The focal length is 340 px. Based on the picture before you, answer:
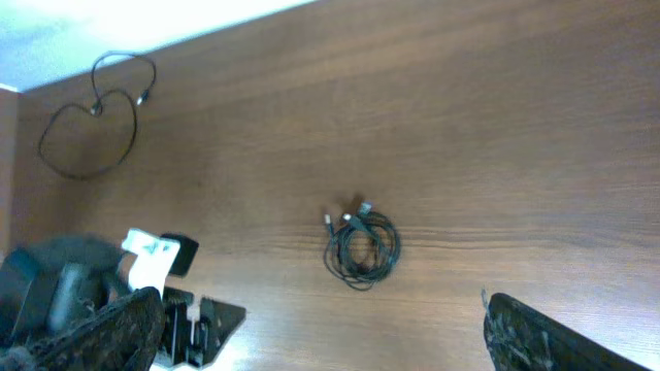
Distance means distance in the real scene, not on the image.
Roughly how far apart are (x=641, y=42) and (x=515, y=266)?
0.307 metres

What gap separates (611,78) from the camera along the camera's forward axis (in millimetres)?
403

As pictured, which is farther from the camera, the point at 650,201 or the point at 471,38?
the point at 471,38

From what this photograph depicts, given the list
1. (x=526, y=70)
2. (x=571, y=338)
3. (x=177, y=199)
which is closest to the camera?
(x=571, y=338)

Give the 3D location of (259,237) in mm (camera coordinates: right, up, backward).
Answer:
(-113, -89, -558)

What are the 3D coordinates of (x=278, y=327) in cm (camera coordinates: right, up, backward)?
(-7.6, -22.5, -52.6)

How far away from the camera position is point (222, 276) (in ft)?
1.888

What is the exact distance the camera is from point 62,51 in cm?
70.2

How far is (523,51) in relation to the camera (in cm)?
44.3

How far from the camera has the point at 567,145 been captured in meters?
0.411

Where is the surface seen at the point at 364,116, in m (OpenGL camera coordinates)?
(0.058, 0.104, -0.515)

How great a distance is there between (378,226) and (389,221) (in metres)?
0.017

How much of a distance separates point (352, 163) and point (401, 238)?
13.4 cm

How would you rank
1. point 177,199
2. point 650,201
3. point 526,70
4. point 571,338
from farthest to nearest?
point 177,199 → point 526,70 → point 650,201 → point 571,338

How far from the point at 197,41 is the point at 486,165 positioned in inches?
22.90

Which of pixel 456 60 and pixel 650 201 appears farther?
pixel 456 60

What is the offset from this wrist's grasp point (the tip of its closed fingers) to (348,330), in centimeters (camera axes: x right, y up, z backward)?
(3.1, -17.7, -39.0)

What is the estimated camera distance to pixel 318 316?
0.504m

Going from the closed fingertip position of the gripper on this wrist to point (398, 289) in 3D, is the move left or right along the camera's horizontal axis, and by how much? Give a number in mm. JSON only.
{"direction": "right", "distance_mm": 100}

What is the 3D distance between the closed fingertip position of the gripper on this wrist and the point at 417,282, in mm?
396

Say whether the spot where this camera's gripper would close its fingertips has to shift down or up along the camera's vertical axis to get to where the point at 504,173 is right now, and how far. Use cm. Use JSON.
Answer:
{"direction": "up", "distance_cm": 4.9}

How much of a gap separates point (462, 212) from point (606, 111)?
0.207 m

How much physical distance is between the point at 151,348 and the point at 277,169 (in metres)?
0.478

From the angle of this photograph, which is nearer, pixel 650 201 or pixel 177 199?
pixel 650 201

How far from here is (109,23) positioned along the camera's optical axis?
0.614 m

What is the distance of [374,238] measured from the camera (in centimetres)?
48.4

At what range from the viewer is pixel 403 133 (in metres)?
0.489
